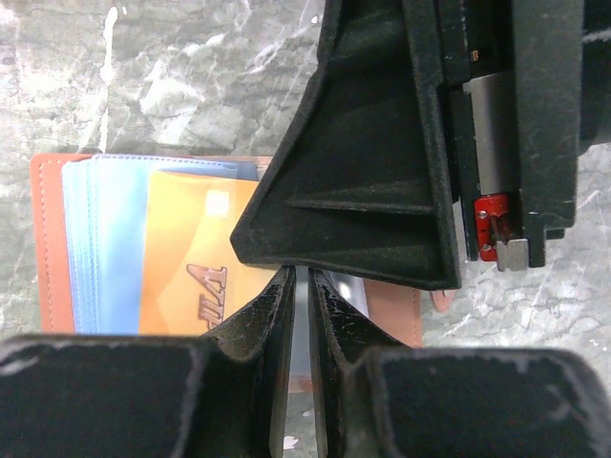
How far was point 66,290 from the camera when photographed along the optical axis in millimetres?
145

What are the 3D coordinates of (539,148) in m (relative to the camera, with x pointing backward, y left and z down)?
(-0.073, -0.046, -0.016)

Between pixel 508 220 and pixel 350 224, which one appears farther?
pixel 350 224

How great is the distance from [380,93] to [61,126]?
127mm

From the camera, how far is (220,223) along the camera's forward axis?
14.8cm

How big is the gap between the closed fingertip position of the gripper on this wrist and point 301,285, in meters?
0.011

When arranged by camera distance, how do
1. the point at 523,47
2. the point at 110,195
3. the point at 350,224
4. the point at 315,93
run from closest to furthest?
the point at 523,47 < the point at 315,93 < the point at 350,224 < the point at 110,195

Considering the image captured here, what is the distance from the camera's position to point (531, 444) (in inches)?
1.15

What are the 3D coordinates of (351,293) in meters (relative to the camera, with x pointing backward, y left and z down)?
(-0.166, -0.021, 0.027)

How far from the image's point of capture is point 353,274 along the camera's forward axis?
0.118 m

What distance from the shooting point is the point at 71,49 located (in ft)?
0.479

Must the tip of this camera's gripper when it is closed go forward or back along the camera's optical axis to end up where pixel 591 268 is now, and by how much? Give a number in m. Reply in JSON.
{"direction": "forward", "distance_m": 0.062}

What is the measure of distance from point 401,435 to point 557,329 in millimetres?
223

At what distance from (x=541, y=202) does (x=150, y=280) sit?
0.132 meters

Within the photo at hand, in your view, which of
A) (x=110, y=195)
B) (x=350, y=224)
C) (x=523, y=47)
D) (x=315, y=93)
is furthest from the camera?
(x=110, y=195)

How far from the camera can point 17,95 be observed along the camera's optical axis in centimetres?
14.2

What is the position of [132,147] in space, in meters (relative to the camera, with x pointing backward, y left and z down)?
(-0.152, 0.071, -0.034)

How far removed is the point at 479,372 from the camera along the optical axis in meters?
0.033

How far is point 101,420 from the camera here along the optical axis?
30 mm

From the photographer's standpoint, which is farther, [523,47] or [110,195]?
[110,195]

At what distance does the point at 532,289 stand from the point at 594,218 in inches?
2.26

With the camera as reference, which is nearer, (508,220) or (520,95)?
(520,95)

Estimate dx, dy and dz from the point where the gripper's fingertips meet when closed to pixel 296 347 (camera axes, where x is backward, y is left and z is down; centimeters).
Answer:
(-1.5, 0.5, 3.3)

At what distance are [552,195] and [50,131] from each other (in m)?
0.169

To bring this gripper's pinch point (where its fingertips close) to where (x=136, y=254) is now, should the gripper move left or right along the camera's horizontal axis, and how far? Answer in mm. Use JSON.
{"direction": "left", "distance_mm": 67}

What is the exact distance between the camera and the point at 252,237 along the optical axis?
5.16 inches

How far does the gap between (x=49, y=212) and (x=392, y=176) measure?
130 mm
